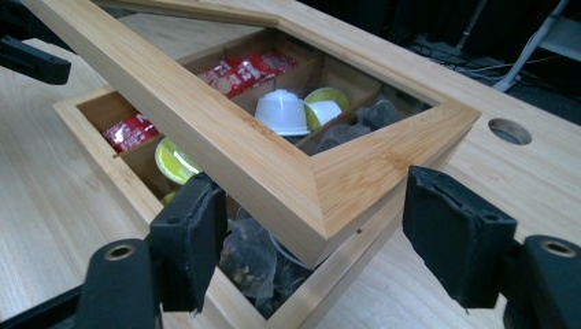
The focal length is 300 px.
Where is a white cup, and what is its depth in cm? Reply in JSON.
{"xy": [281, 115], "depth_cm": 23.7}
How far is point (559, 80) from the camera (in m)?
1.652
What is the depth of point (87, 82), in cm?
35.8
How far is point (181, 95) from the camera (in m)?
0.107
